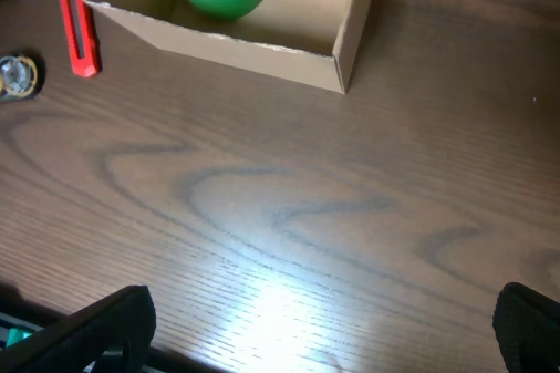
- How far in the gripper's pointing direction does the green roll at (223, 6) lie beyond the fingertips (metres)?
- 0.270 metres
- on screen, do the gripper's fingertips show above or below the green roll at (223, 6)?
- below
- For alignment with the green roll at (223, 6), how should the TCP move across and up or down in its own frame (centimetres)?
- left by 8.7 centimetres; up by 8.0 centimetres
